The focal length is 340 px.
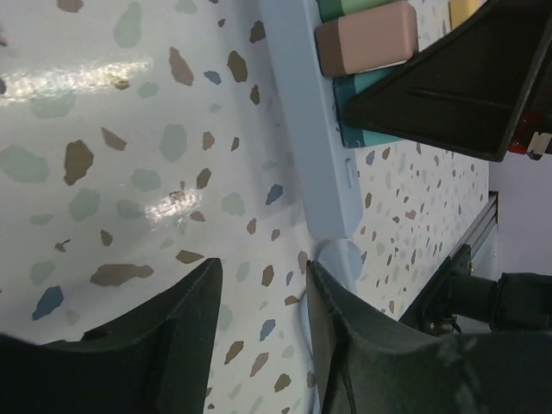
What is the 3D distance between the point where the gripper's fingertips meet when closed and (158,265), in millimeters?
72

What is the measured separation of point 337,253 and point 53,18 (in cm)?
24.6

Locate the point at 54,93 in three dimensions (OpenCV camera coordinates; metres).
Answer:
(-0.098, -0.050, 0.144)

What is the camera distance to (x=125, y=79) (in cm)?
16.4

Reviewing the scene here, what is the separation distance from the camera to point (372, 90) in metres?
0.178

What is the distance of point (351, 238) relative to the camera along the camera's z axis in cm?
32.5

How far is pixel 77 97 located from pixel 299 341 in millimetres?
237

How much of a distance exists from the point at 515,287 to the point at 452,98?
1.296 ft

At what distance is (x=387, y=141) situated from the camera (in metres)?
0.192

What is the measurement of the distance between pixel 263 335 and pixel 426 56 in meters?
0.210

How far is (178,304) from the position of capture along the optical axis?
0.093 m

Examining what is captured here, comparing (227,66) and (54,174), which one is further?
(227,66)

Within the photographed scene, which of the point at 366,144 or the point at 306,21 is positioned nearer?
the point at 306,21

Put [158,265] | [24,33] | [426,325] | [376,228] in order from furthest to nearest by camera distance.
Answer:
[426,325]
[376,228]
[158,265]
[24,33]

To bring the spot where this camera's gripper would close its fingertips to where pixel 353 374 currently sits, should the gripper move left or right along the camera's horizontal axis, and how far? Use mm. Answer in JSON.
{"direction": "right", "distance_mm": 21}

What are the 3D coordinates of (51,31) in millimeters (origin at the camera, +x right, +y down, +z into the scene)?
(-98, -75, 141)

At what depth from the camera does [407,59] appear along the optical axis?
0.162m

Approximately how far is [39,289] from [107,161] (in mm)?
65

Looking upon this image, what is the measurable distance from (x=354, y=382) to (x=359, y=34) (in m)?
0.156

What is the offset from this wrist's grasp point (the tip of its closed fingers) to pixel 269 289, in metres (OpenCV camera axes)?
(-0.001, 0.035, 0.105)

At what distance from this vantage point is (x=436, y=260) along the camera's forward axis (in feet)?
1.636

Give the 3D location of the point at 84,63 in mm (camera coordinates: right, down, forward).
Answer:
(-90, -66, 151)

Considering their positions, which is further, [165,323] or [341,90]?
[341,90]

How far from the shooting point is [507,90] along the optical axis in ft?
0.473

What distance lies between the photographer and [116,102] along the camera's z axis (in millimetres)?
162

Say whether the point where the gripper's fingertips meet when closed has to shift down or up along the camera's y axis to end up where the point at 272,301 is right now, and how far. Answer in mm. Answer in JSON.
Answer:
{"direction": "down", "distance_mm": 46}

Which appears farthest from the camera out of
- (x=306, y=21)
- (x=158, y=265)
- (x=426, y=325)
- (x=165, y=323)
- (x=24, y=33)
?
(x=426, y=325)
